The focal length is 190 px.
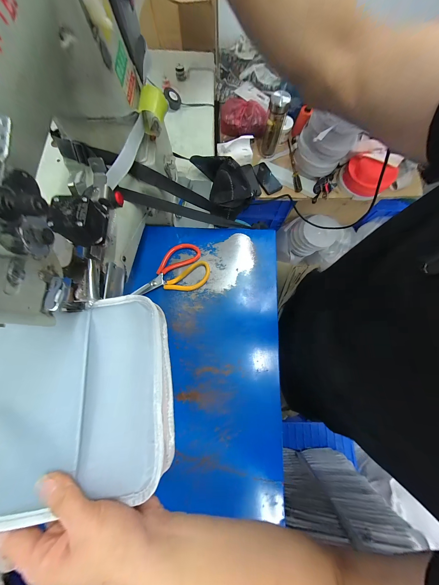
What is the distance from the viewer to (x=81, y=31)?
0.653 ft

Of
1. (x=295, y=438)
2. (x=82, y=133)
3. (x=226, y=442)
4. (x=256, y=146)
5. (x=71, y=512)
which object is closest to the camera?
(x=71, y=512)

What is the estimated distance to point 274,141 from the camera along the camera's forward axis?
0.84 meters

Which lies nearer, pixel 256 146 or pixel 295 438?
pixel 295 438

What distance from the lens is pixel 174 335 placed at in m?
0.40

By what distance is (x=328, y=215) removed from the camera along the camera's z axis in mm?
1014

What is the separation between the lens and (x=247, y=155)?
810 millimetres

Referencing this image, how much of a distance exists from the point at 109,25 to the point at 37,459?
0.48 meters

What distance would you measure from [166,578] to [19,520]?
152 millimetres

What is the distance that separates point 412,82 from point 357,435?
0.42 meters

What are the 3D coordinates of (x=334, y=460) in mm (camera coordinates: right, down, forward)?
(397, 579, 659)

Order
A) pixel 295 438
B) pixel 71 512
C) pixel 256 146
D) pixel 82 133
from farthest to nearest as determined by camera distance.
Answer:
pixel 256 146, pixel 295 438, pixel 82 133, pixel 71 512

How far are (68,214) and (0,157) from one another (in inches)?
3.36

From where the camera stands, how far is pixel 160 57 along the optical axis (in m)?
0.67

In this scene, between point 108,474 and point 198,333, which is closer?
point 108,474

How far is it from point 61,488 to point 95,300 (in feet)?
0.64

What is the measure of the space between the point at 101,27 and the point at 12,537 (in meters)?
0.52

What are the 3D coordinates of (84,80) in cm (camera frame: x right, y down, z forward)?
(-16.3, -25.7, 23.2)

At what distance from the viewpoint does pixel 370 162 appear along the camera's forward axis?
78.3 cm

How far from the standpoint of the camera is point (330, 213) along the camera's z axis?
100.4 cm

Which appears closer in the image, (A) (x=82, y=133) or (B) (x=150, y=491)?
(B) (x=150, y=491)

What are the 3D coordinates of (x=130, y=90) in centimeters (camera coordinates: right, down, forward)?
(-13.3, -30.3, 28.6)

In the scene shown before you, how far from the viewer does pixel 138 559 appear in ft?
0.56
